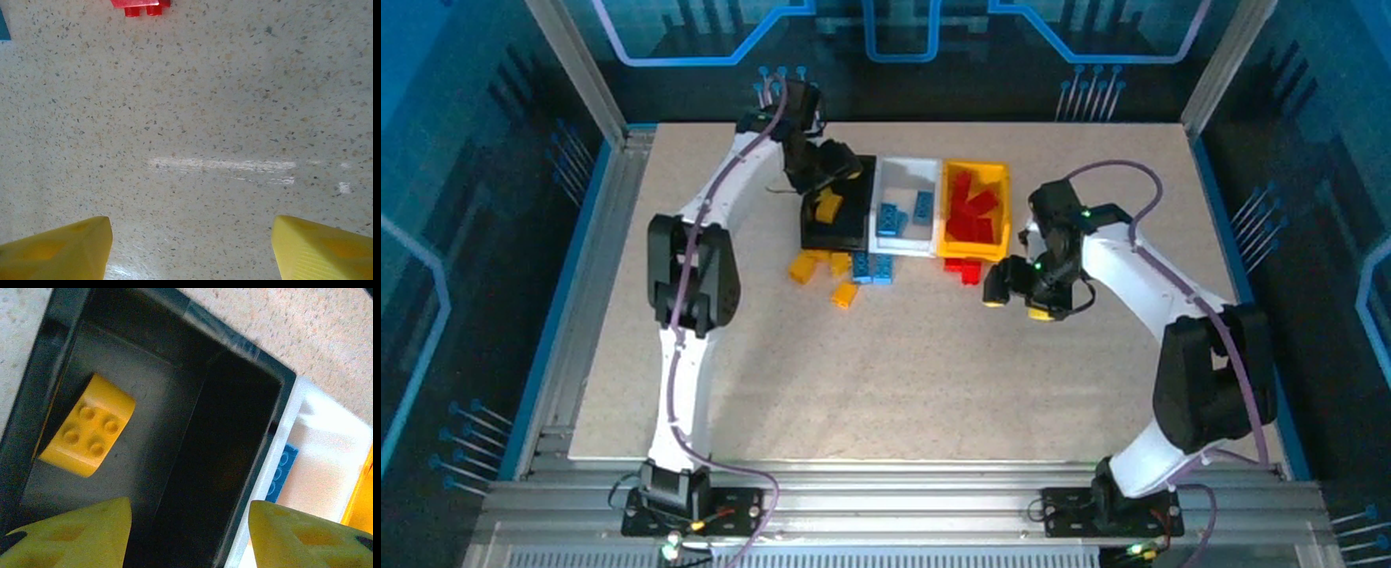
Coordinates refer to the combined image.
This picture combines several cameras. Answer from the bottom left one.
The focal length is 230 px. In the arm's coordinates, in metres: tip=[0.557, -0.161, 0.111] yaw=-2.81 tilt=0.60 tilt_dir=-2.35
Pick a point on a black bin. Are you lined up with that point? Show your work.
Black bin: at (228, 423)
Spot straight below the gripper: (126, 450)
Error right in the image ≈ 0.056 m
Error up in the image ≈ 0.023 m
Image right, in the arm's axes = (cos(yaw), sin(yaw)) = (cos(-2.81), sin(-2.81)) = (-0.946, -0.326)
Image up, in the arm's axes = (-sin(yaw), cos(yaw)) = (0.326, -0.946)
Move = error right · image right + error up · image up = 0.056 · (-0.946, -0.326) + 0.023 · (0.326, -0.946) = (-0.045, -0.040) m
Target = tip + move = (0.557, -0.161) + (-0.045, -0.040) = (0.512, -0.201) m
Length of the move = √((-0.045)² + (-0.040)²) = 0.060 m
Lined up (within 0.02 m)? 0.060 ≥ 0.02, so no
